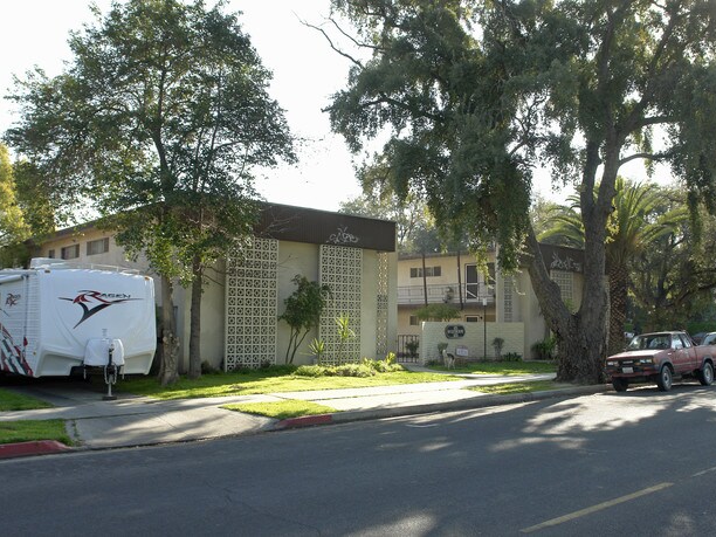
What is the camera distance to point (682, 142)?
20200 mm

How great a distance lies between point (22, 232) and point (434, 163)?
20.0 meters

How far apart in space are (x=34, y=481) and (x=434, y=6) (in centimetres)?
1818

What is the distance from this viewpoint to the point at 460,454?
31.1ft

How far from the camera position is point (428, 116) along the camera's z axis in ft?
67.7

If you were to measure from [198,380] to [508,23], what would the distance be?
14.3 metres

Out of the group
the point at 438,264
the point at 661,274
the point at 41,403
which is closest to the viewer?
the point at 41,403

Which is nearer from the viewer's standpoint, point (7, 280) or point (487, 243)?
point (7, 280)

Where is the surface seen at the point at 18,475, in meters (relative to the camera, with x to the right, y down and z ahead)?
(-4.18, 2.55, 8.27)

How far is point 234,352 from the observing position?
22624 millimetres

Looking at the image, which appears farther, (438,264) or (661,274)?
(438,264)

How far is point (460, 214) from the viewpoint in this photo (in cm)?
1888

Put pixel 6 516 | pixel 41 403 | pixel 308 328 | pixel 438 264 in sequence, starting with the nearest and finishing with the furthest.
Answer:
pixel 6 516 < pixel 41 403 < pixel 308 328 < pixel 438 264

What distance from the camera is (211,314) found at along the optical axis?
2256 cm

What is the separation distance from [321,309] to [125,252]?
8031 mm

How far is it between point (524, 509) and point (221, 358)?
17322mm

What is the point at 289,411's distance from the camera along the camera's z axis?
13474 millimetres

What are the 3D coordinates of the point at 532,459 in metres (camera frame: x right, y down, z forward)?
(2.36, 2.58, 9.06)

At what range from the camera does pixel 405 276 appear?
45.5 metres

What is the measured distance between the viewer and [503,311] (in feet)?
113

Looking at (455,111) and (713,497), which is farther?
(455,111)

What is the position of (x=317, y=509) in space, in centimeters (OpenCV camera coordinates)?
(-40, 237, 659)

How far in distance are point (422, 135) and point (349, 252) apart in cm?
671
